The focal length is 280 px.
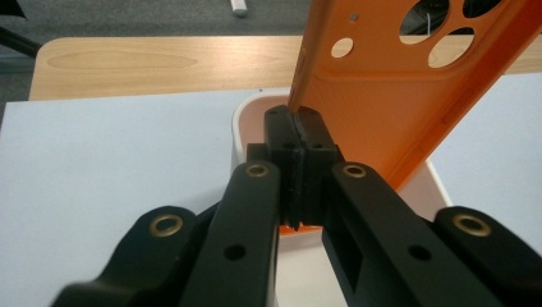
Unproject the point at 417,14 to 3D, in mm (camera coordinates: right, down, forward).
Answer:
(726, -691, 1368)

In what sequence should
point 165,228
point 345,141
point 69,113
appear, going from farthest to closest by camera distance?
point 69,113 > point 345,141 > point 165,228

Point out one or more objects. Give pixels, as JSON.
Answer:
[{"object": "case", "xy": [410, 90]}]

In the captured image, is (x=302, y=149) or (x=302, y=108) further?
(x=302, y=108)

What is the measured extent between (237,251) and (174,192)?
159 millimetres

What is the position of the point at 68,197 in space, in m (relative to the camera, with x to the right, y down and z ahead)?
(-0.136, 0.029, 0.184)

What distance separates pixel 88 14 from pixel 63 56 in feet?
3.90

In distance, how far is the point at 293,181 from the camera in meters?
0.09

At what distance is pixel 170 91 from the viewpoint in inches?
10.69

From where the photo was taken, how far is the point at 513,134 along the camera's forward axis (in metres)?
0.31

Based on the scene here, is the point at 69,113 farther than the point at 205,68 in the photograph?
No

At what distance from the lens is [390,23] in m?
0.10

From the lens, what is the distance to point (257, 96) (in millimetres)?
136

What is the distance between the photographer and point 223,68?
0.30m

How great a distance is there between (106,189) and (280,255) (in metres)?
0.13

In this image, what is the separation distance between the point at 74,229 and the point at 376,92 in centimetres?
19.6

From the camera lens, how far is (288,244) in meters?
0.20

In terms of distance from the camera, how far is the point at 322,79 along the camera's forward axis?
0.371 ft
